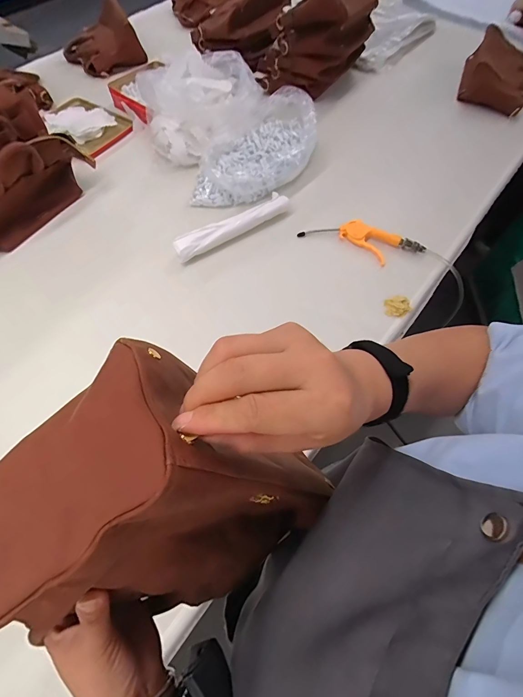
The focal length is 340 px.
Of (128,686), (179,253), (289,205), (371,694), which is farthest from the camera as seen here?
(289,205)

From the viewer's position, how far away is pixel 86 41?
1166 mm

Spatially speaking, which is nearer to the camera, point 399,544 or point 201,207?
point 399,544

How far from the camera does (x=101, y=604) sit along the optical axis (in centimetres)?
23.6

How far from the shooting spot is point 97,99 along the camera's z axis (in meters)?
1.041

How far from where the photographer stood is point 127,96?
1008mm

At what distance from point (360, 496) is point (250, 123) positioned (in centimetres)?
92.6

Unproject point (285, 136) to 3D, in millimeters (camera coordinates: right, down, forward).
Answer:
(61, -538, 856)

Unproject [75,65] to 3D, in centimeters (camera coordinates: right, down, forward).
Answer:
(-63.6, -96.6, 114.9)

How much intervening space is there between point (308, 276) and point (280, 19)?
737 millimetres

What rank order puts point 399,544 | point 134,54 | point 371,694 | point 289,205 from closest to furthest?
point 371,694, point 399,544, point 289,205, point 134,54

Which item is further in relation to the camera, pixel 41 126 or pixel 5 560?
pixel 41 126

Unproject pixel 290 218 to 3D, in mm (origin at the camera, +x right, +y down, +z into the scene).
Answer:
(72, -319, 824)

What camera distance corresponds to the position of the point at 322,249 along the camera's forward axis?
0.794 meters

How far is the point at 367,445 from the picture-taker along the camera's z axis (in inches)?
12.07

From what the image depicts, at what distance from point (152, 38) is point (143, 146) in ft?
2.321

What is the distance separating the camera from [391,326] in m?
0.735

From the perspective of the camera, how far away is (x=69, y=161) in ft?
2.742

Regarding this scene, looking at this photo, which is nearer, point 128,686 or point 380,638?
point 380,638

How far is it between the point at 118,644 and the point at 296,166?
0.915 meters

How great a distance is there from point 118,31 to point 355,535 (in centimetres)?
159.6

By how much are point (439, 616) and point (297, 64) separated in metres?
1.262

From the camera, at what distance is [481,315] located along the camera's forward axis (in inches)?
59.10
